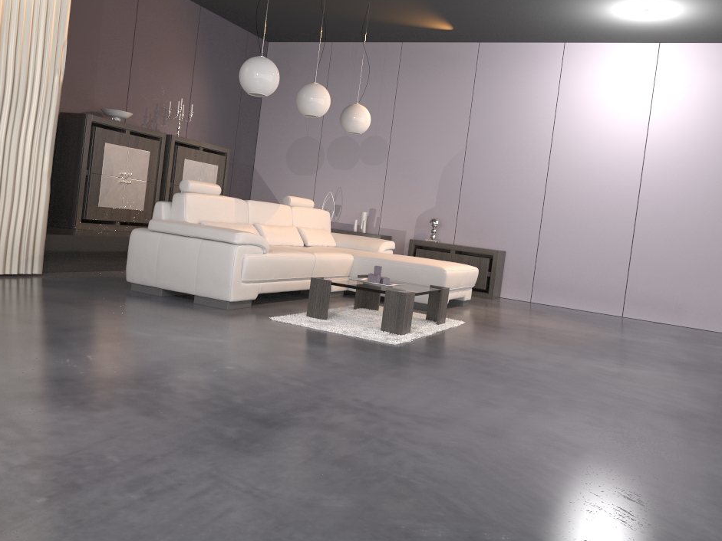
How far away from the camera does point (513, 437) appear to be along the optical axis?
2464 mm

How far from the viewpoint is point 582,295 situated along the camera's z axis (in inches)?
301

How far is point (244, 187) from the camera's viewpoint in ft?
30.5

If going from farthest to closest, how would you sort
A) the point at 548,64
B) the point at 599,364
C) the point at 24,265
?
the point at 548,64
the point at 24,265
the point at 599,364

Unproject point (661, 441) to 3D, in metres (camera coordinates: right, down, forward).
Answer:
(1.16, 0.66, 2.65)

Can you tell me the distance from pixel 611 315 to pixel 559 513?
20.2 ft

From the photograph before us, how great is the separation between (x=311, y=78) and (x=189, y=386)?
709 cm

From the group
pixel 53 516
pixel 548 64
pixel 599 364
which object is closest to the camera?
pixel 53 516

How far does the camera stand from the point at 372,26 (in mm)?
7934

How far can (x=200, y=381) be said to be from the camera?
8.80 feet

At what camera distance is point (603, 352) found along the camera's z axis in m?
4.73

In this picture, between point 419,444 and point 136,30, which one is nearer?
point 419,444

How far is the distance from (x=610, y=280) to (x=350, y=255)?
3.19 m

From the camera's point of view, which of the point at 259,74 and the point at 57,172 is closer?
the point at 259,74

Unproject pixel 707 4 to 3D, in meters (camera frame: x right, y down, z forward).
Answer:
(3.09, -2.38, 5.99)

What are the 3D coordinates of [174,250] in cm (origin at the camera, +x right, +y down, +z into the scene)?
(-129, -14, 470)

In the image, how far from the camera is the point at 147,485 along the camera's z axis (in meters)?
1.68

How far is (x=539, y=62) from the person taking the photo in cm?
778

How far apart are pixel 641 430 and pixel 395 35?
6506 millimetres

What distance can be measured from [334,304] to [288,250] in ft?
1.97

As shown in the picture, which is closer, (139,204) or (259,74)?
(259,74)

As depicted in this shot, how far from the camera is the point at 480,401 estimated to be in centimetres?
292

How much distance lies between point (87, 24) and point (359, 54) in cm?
346
